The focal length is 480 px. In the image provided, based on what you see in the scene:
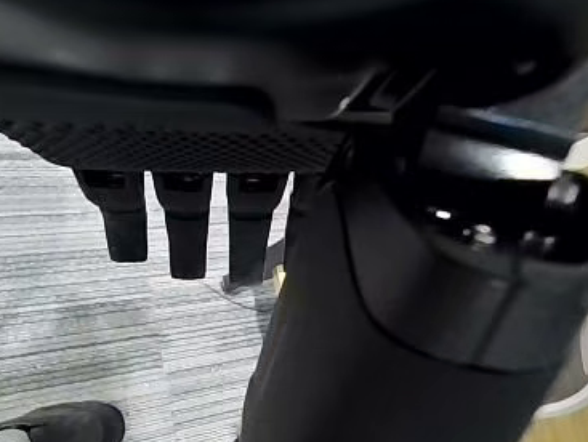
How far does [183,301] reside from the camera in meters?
0.56

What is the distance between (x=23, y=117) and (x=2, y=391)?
51.3cm

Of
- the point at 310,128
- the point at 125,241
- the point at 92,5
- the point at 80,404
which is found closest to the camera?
the point at 92,5

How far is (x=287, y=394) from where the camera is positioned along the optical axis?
61 mm

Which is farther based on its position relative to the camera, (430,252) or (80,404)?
(80,404)

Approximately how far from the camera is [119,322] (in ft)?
1.71

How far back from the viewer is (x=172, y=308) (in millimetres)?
552

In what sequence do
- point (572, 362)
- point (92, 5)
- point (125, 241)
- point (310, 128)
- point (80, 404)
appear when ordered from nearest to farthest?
1. point (92, 5)
2. point (310, 128)
3. point (125, 241)
4. point (572, 362)
5. point (80, 404)

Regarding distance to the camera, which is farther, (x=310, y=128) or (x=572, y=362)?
(x=572, y=362)

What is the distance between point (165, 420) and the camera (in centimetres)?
52.0

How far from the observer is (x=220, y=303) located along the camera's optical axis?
579 millimetres

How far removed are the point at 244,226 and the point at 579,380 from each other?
0.34 metres

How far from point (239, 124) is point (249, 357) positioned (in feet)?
1.81

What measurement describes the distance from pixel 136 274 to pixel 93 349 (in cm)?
9.7

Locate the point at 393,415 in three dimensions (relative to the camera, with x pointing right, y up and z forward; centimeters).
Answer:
(1.1, -2.2, 5.5)

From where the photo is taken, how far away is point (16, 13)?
45 mm

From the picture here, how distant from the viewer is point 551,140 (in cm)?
6.9

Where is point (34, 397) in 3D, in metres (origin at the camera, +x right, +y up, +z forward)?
(-0.272, -0.186, 0.467)

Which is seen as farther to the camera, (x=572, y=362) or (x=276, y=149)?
(x=572, y=362)

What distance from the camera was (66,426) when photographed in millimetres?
449

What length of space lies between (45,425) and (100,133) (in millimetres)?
477

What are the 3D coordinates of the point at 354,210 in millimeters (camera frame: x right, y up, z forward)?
(6, 1, 52)
